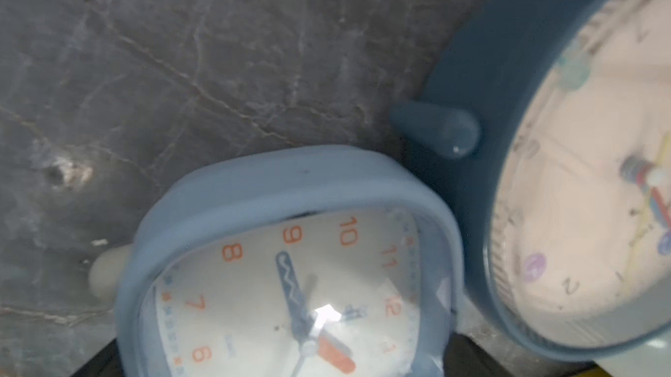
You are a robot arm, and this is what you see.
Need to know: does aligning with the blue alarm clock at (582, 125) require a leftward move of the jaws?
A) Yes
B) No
B)
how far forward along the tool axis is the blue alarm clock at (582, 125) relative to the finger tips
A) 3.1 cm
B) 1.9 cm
B)
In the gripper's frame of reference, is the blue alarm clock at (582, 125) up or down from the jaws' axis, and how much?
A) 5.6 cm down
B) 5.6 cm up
B)
